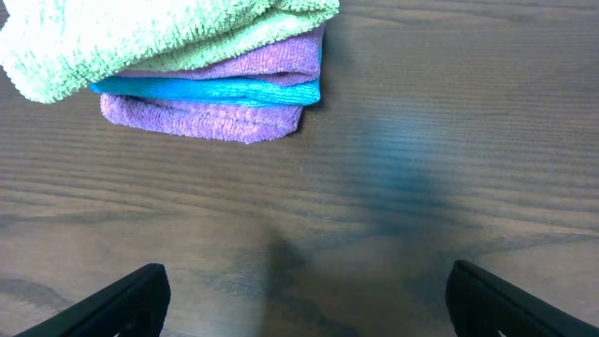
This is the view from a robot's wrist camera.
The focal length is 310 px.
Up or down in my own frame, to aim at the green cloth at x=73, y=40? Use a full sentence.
For the fingers to point right at the green cloth at x=73, y=40, the wrist-cam view says move up.
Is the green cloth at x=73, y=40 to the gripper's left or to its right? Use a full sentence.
Relative to my fingers, the green cloth at x=73, y=40 is on my left.
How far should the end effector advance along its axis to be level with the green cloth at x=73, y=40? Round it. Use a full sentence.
Along the gripper's pointing direction, the green cloth at x=73, y=40 lies ahead of the fingertips by 8 centimetres.
